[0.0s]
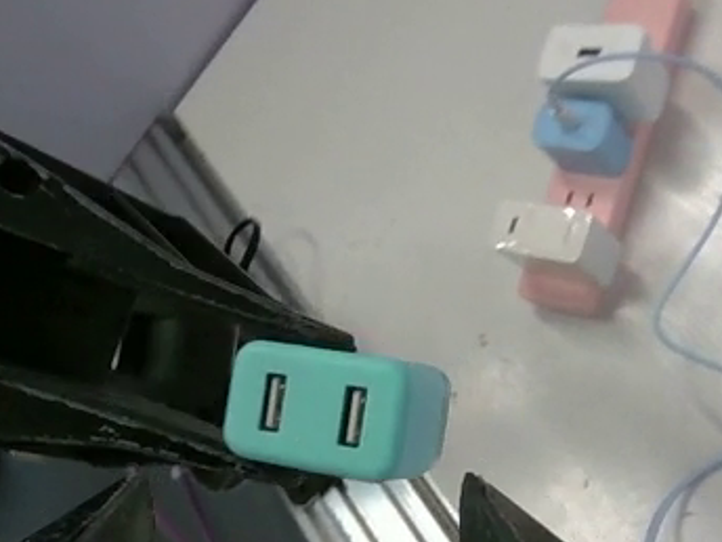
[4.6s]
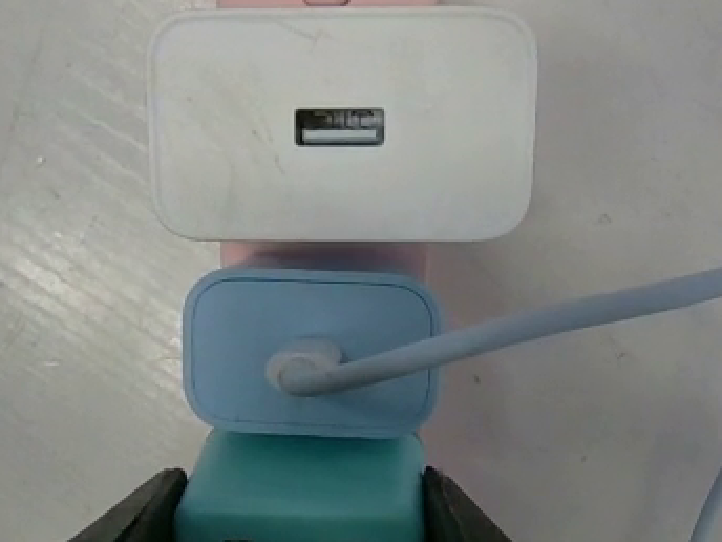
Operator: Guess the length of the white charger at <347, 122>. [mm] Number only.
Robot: 53
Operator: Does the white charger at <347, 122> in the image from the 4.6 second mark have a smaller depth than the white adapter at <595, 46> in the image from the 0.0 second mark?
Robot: Yes.
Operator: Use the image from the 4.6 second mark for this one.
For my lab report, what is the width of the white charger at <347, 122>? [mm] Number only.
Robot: 31
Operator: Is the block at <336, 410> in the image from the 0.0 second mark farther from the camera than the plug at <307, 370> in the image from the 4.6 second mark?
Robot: Yes.
